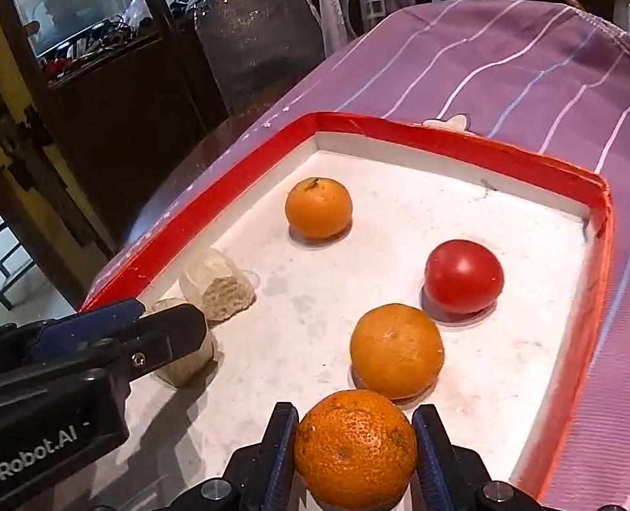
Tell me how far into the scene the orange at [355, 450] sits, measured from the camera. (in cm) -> 9.3 centimeters
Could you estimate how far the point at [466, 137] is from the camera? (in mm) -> 211 millimeters
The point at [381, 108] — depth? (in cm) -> 31.6 centimeters
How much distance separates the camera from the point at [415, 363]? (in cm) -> 12.2 centimeters
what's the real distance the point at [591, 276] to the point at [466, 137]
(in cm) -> 10.8 centimeters
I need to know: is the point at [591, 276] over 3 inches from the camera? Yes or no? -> yes
